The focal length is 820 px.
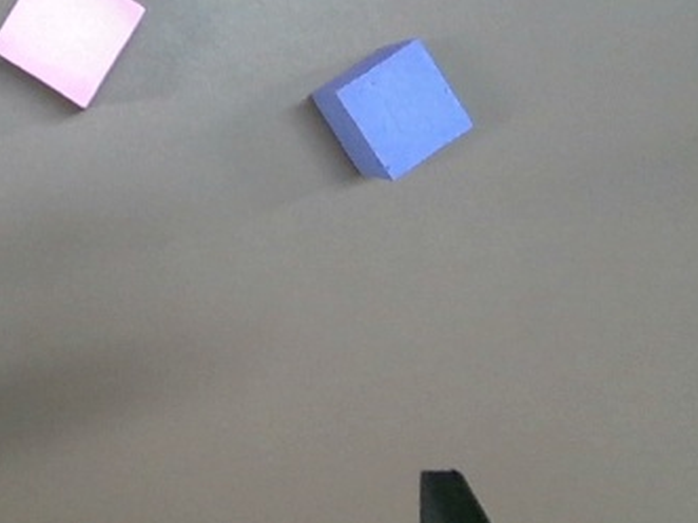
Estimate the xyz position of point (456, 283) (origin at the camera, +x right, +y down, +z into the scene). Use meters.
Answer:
(0.070, 0.014, 0.560)

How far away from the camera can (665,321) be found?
24.07 inches

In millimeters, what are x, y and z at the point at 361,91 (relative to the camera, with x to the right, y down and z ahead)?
(7, -96, 457)

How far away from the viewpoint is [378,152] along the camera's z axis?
0.466 meters

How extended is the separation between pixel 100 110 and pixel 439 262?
24.1 centimetres

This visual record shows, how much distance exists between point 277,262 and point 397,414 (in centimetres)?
13.4

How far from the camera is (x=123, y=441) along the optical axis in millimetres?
515

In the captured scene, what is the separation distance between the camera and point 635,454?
0.624m

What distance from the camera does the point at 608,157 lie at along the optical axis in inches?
22.65

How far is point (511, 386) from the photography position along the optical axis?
0.586 m

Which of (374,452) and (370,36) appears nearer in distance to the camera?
(370,36)

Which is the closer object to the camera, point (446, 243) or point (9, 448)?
point (9, 448)

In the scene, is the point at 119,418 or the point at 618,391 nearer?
the point at 119,418

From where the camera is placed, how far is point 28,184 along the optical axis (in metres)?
0.468

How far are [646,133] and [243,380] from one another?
319 millimetres

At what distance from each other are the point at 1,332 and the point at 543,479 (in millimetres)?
382

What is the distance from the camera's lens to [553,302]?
0.583 m

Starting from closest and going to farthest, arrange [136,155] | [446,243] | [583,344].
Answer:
[136,155] < [446,243] < [583,344]

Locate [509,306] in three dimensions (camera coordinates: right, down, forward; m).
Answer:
(0.106, 0.029, 0.575)

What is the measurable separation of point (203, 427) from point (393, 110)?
23.5 cm

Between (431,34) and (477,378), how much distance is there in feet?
0.762

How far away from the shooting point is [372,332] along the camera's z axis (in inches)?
21.64

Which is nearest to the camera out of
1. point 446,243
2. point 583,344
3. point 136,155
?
point 136,155
